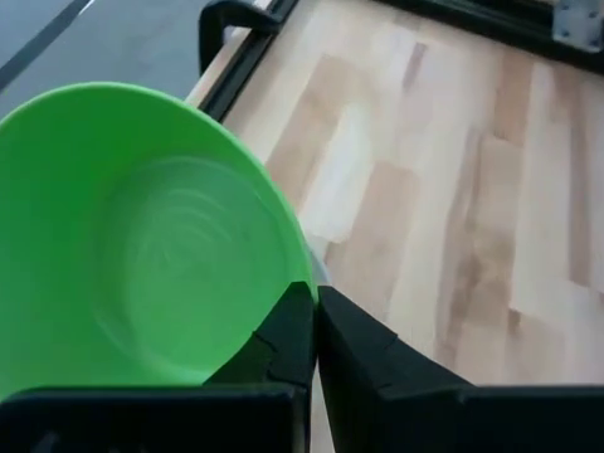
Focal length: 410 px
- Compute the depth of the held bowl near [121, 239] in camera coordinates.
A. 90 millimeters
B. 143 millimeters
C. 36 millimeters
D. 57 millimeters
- B
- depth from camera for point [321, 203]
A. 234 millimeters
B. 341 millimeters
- B
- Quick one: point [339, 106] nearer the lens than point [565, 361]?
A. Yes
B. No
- B
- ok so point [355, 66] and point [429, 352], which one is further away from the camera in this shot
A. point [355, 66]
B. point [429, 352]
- A
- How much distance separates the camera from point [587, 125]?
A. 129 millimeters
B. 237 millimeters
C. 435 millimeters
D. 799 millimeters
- C
